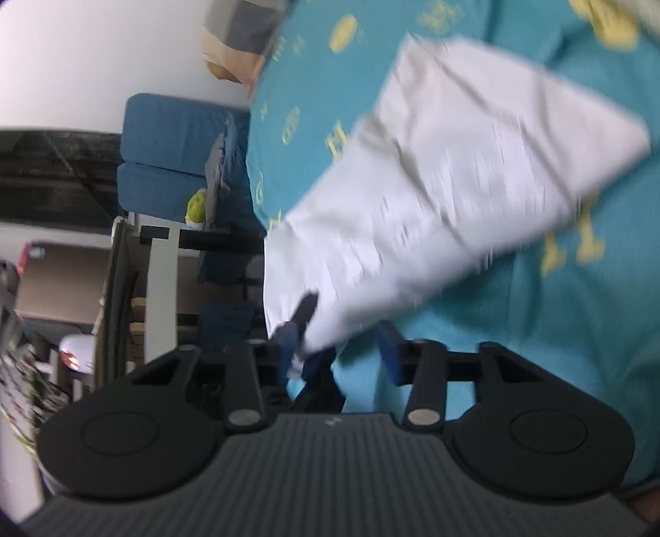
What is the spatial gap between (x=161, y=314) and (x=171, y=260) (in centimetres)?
17.2

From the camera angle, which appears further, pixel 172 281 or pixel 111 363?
pixel 172 281

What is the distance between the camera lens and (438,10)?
230mm

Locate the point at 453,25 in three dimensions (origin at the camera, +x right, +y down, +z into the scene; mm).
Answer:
(113, -220, 214)

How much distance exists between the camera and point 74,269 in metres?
1.498

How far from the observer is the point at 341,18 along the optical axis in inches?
15.91

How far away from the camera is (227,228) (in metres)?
1.197

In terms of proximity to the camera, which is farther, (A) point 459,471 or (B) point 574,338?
(B) point 574,338

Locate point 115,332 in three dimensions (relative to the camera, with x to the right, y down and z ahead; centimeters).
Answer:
(-57.9, 19.7, 63.9)

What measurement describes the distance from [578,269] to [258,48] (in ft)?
3.203

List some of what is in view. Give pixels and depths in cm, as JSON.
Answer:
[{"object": "sheet", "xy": [536, 331], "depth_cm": 14.0}, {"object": "blue seat", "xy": [173, 136], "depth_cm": 121.4}]

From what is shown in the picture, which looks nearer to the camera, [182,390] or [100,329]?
[182,390]

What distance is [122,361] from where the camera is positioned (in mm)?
613

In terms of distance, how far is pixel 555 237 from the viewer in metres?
0.135

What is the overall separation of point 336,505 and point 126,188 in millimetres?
1717

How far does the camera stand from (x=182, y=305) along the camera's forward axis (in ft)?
4.845

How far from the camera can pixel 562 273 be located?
131 mm

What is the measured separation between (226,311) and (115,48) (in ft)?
4.276
